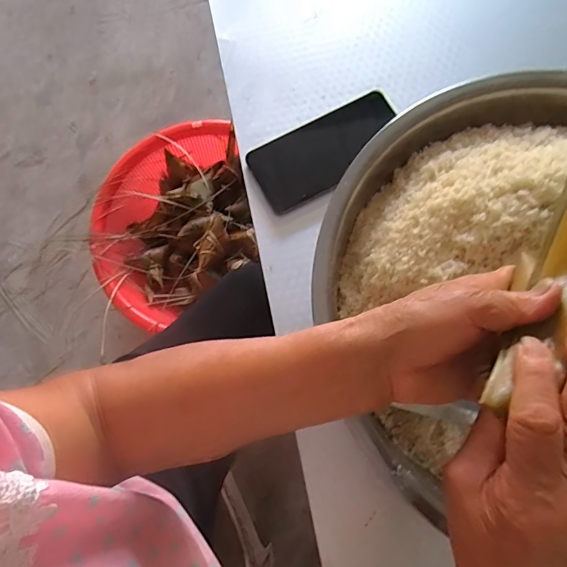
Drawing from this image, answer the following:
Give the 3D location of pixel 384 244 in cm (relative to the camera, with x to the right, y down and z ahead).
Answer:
(7.9, -3.1, 34.7)

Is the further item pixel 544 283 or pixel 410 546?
pixel 410 546

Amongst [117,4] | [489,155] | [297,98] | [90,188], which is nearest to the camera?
[489,155]

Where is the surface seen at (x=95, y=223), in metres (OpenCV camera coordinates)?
(-0.367, -0.118, 0.861)

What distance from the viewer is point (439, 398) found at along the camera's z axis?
0.261 metres

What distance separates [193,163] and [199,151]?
29mm

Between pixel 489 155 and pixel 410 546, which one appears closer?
pixel 489 155

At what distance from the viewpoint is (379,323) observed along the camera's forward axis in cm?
25.0

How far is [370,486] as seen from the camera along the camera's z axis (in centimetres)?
39.3

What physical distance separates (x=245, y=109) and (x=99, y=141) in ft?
2.297

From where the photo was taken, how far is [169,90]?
1118 millimetres

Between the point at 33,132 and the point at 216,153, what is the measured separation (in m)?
0.499

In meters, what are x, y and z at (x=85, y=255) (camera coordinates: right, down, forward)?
(-0.379, -0.054, 0.846)

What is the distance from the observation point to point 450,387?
258 mm

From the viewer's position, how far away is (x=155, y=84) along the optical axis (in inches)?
43.93

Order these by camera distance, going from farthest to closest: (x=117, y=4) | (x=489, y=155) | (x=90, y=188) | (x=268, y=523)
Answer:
(x=117, y=4) > (x=90, y=188) > (x=268, y=523) > (x=489, y=155)

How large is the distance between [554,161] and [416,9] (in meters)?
0.299

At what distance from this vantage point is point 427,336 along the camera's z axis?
0.772 feet

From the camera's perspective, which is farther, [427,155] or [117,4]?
[117,4]

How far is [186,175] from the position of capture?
3.003 feet

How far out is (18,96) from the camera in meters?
1.130

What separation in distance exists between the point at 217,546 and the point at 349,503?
1.411 feet

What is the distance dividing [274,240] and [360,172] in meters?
0.130
